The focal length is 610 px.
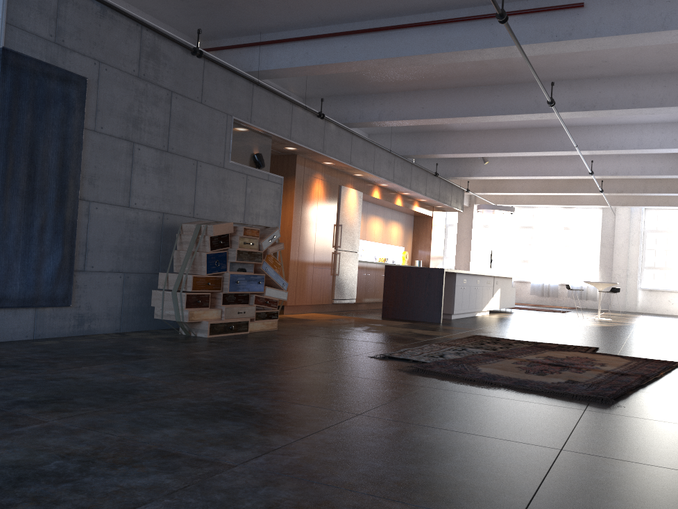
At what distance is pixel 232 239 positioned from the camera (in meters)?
7.17

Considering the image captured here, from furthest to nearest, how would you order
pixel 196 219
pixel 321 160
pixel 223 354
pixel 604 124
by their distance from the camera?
pixel 604 124
pixel 321 160
pixel 196 219
pixel 223 354

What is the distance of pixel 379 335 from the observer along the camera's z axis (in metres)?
7.90

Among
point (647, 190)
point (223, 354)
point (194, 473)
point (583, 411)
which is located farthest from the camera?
point (647, 190)

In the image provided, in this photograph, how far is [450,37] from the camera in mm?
7255

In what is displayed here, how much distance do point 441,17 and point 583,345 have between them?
4.66 metres

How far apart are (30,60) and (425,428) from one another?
4.74 metres

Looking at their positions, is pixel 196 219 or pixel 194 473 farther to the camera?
pixel 196 219

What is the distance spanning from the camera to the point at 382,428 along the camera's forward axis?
3.18m

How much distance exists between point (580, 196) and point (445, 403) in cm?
1793

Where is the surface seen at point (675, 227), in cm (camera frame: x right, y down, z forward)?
(1197, -97, 2130)

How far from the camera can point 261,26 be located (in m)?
8.27

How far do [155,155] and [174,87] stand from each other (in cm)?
85

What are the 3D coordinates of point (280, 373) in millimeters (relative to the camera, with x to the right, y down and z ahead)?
(-439, 899, 4671)

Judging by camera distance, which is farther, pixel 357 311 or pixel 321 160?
pixel 357 311

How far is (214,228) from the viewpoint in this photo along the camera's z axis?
6.81 metres

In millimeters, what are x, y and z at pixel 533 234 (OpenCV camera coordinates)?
(7521, -780, 23452)

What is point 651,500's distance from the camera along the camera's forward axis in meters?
2.29

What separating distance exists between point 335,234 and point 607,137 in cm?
560

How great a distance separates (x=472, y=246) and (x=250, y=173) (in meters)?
14.5

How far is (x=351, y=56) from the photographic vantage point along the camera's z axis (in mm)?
7864

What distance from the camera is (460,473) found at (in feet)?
8.22

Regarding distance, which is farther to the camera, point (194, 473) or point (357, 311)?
point (357, 311)
